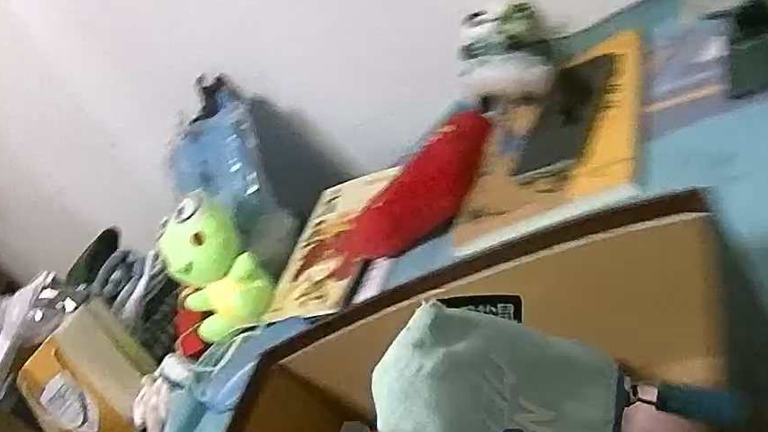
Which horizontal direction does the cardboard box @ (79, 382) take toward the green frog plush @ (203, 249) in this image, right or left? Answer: Right
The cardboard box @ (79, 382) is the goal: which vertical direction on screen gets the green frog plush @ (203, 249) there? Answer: Down
